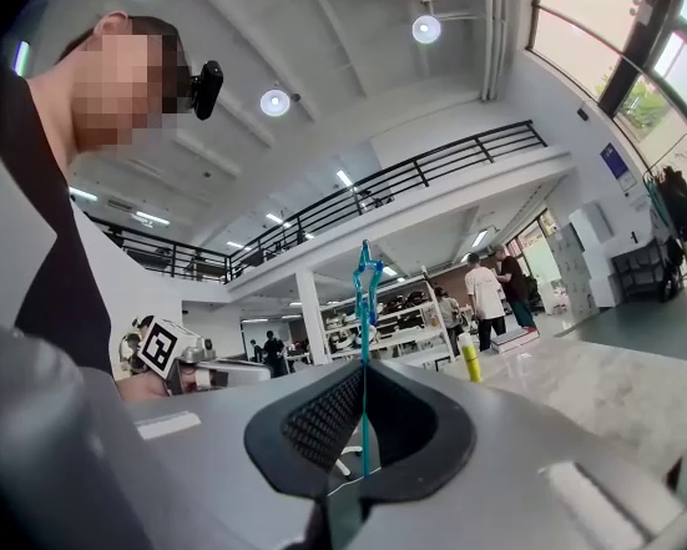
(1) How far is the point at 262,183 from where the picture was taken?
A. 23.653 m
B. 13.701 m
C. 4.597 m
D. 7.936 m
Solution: C
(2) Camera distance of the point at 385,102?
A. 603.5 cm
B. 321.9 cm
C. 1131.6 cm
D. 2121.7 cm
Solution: B
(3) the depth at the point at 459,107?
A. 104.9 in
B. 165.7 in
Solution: A
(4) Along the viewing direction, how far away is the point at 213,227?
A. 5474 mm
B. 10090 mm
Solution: A
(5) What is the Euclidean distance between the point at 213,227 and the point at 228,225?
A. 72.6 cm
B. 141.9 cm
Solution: A
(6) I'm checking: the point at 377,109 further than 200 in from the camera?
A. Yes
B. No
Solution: B
